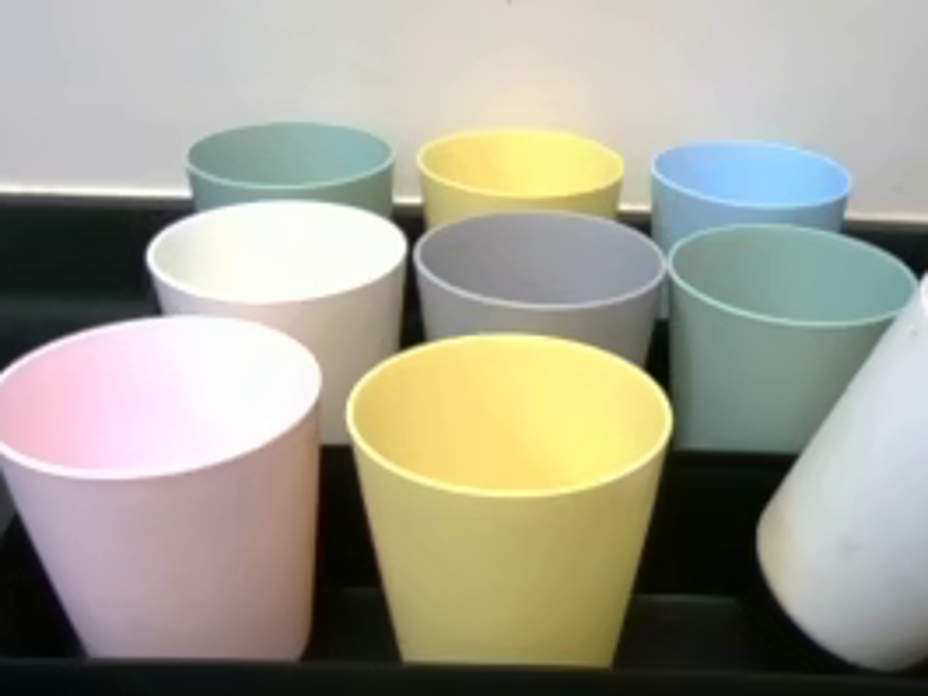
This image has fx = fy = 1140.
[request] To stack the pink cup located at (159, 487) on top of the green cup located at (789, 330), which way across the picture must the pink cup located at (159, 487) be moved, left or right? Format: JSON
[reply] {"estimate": "right"}
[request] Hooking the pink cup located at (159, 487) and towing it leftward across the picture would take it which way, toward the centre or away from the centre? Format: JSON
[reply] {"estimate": "away from the centre"}
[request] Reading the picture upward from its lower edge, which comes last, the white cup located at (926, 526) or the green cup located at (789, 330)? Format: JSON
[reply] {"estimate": "the green cup"}
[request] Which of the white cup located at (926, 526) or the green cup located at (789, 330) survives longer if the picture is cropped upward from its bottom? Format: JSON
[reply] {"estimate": "the green cup"}
